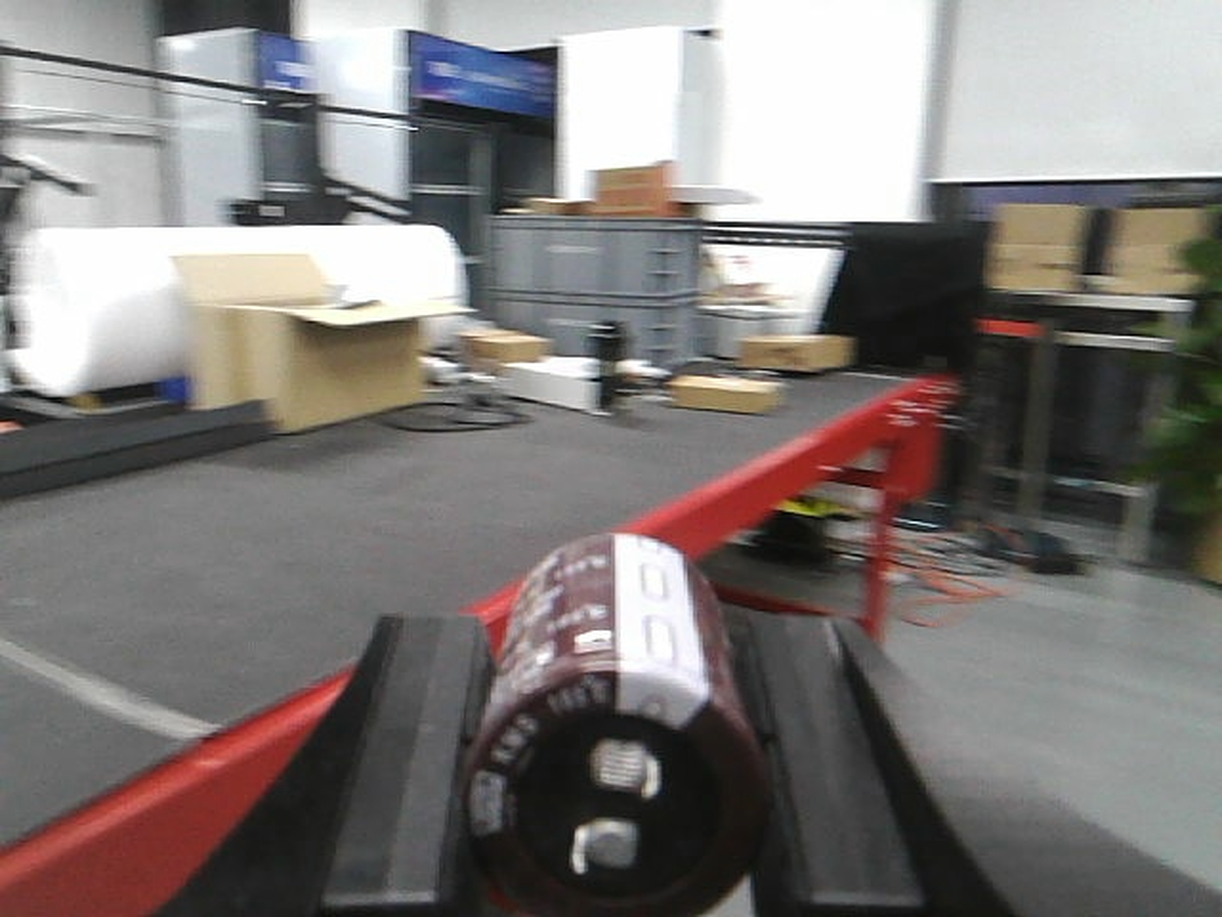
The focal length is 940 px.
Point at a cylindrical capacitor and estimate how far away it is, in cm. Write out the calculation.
Location: (611, 734)
Endpoints: (480, 725), (753, 725)
Size in pixels = 753 − 480 = 273 px
True size ≈ 2.7 cm
Depth = focal length × true size / size in pixels = 940 × 2.7 / 273 = 9.3 cm
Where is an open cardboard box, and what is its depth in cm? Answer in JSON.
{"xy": [308, 352], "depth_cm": 205.7}
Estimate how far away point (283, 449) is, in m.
1.73
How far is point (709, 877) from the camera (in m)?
0.09
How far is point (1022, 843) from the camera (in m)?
0.07
